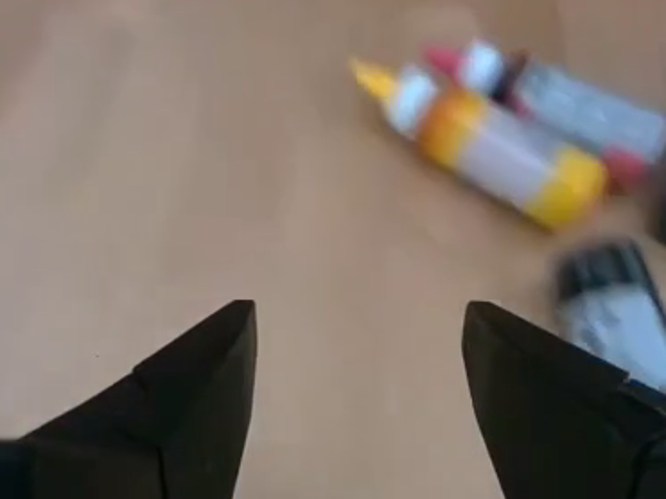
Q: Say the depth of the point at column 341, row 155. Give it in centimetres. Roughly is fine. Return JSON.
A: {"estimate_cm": 28}
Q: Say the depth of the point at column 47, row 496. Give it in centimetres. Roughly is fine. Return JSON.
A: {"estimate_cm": 4}
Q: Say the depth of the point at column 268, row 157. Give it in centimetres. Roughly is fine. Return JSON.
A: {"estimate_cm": 27}
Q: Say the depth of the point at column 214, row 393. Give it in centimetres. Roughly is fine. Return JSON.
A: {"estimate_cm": 7}
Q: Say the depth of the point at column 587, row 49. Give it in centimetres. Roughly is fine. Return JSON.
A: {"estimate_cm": 34}
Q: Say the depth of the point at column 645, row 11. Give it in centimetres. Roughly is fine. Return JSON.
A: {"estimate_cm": 37}
